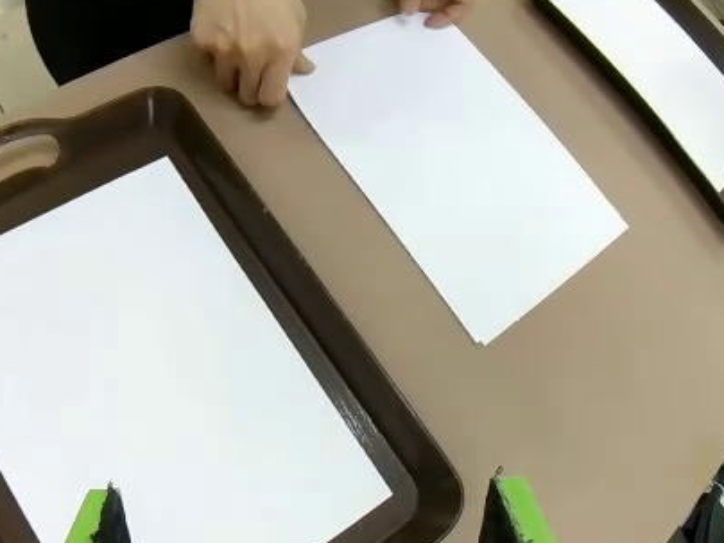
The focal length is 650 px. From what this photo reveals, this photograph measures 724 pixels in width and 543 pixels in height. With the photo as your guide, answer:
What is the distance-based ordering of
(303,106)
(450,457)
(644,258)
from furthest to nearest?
(644,258), (303,106), (450,457)

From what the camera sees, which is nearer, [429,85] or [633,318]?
[633,318]

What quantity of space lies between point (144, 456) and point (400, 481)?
0.565 ft

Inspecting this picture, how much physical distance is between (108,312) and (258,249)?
11.6 cm

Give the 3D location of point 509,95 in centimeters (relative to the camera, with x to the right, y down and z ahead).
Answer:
(14.7, -17.1, 60.9)

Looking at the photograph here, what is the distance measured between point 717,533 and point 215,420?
1.973ft

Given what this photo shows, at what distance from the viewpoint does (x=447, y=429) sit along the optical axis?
1.494 ft

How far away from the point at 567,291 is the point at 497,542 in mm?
436

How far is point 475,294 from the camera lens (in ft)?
1.663

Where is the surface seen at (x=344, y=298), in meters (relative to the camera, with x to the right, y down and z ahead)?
(-0.012, 0.020, 0.473)

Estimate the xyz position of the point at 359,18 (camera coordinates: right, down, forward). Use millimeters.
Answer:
(2, -244, 596)

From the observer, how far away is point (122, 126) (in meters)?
0.463

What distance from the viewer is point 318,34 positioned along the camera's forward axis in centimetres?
57.1

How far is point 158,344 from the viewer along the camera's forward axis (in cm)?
41.4

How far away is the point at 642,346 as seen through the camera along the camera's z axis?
0.538 metres

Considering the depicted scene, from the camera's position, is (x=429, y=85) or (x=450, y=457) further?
(x=429, y=85)

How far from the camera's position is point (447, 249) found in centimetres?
51.5

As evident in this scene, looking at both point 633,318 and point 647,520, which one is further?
point 633,318

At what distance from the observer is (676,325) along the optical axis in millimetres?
560

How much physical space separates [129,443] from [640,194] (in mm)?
522

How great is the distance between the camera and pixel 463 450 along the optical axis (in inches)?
17.82

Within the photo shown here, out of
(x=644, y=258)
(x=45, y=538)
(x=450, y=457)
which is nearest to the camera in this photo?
(x=45, y=538)

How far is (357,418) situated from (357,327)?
6.8cm
